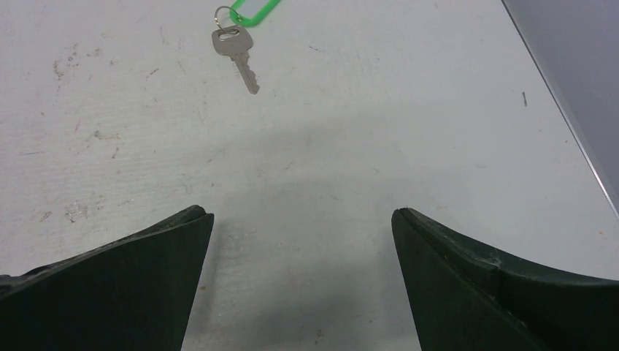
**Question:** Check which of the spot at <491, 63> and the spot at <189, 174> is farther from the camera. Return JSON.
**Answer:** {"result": "spot at <491, 63>"}

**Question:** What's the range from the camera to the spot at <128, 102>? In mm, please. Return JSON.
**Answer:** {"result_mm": 187}

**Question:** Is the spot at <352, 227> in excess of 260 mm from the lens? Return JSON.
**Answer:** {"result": false}

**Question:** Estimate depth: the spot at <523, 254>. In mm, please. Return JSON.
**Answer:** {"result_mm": 195}

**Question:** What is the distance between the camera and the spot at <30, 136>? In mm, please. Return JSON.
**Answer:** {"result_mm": 171}

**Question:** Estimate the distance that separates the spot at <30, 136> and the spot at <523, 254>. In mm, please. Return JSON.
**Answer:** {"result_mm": 296}

